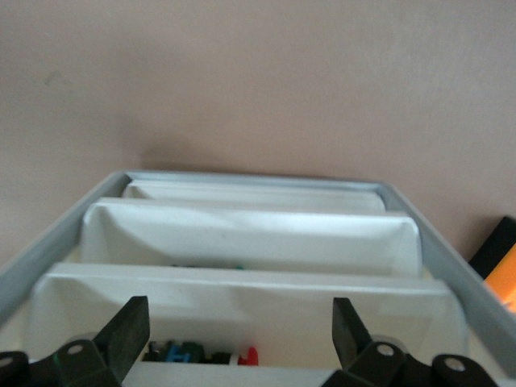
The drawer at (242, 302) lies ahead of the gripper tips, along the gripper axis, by 0.031 metres.
